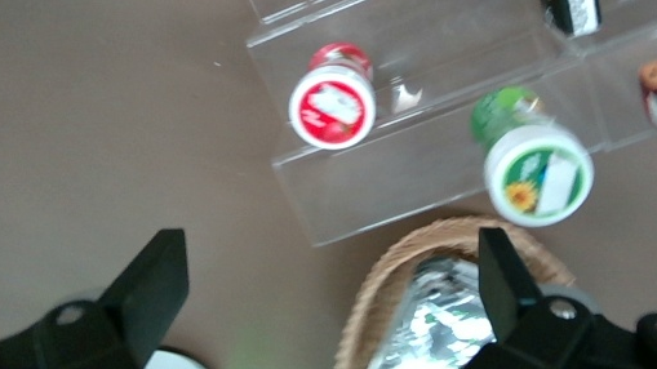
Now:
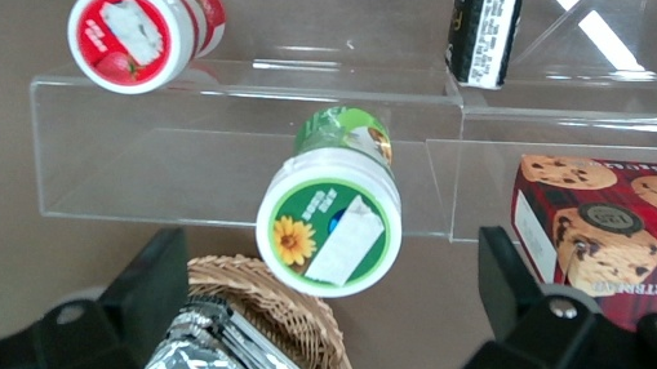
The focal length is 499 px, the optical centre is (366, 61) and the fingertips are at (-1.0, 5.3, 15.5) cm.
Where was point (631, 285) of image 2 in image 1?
out of view
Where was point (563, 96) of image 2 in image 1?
[649, 6]
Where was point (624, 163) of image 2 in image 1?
out of view
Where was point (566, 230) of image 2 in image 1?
out of view
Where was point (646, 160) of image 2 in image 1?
out of view
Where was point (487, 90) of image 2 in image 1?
[591, 34]
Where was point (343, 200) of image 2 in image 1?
[543, 159]
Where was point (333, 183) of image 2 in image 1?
[532, 152]
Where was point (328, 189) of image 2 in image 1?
[530, 157]
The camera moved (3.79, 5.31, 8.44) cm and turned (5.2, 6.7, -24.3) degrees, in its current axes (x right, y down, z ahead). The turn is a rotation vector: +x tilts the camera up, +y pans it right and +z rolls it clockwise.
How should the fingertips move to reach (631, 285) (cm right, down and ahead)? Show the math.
Match in image 1: out of view, so can't triangulate
Depth ≈ 18.6 cm
Right of the camera ≈ 10.0 cm
Down from the camera ≈ 8.5 cm
From the fingertips = (right, down, depth) - fingertips = (10.0, 8.5, 18.6) - (-1.0, 5.3, 15.5) = (11.0, 3.2, 3.1) cm
Would closing now pinch that exact spot? no
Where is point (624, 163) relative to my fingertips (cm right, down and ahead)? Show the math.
Match in image 1: out of view, so can't triangulate
Depth ≈ 25.8 cm
Right of the camera ≈ 13.5 cm
Down from the camera ≈ 5.3 cm
From the fingertips = (right, down, depth) - fingertips = (13.5, 5.3, 25.8) - (-1.0, 5.3, 15.5) = (14.5, 0.0, 10.3) cm
Would closing now pinch that exact spot? no
